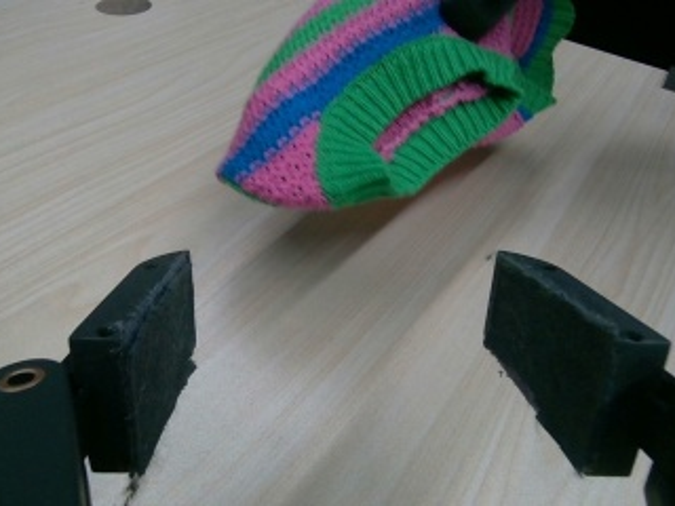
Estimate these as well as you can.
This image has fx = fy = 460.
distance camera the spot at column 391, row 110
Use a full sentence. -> Along the camera's viewing axis, the spot at column 391, row 110 is 18.8cm out.
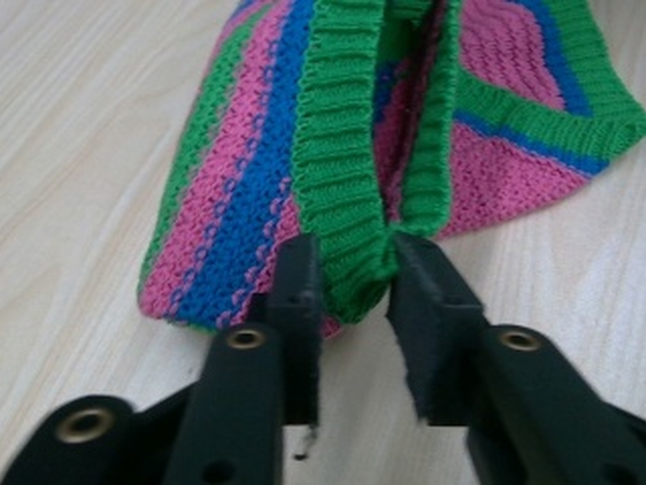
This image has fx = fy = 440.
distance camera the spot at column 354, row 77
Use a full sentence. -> Along the camera's viewing axis, the spot at column 354, row 77 is 10.2cm out.
